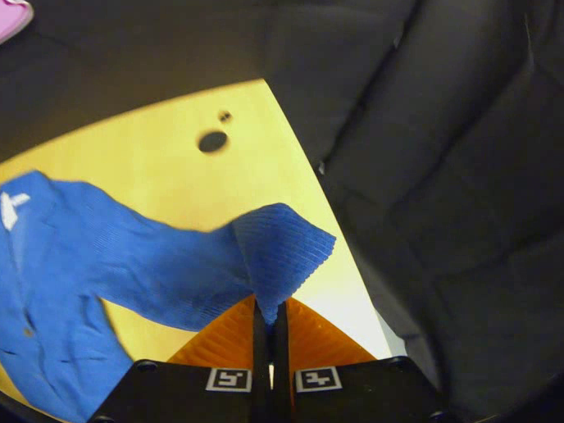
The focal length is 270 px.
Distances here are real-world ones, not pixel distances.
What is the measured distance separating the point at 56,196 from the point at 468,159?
32.77 inches

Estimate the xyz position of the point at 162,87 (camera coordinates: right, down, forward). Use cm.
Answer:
(-20.8, -24.8, 38.0)

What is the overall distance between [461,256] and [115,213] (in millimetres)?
825

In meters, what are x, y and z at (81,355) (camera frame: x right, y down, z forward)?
(-0.259, 0.235, 0.224)

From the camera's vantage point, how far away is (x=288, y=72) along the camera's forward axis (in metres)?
0.446

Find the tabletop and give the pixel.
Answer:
(154, 157)

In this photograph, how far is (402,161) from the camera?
2.128ft

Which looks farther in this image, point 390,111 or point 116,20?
point 390,111

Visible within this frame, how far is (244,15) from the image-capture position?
0.276 meters

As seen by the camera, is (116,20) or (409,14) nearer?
(116,20)

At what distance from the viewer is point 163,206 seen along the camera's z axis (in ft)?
1.116

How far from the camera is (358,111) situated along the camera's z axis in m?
0.651

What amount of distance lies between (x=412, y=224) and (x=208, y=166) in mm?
665

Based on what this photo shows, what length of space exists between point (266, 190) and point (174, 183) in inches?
5.35

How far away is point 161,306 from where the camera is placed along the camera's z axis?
0.883ft

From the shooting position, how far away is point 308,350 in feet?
0.295

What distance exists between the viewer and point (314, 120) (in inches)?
26.69

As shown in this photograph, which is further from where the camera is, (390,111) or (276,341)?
(390,111)
